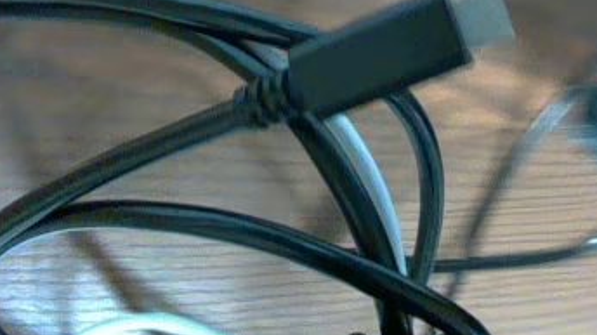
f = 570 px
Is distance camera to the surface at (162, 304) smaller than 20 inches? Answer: yes
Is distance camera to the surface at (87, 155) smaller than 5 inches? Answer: no
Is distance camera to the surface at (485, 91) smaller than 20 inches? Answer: yes
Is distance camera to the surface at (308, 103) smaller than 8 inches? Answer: yes
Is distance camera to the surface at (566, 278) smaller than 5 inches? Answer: no
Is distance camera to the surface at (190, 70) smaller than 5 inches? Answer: no
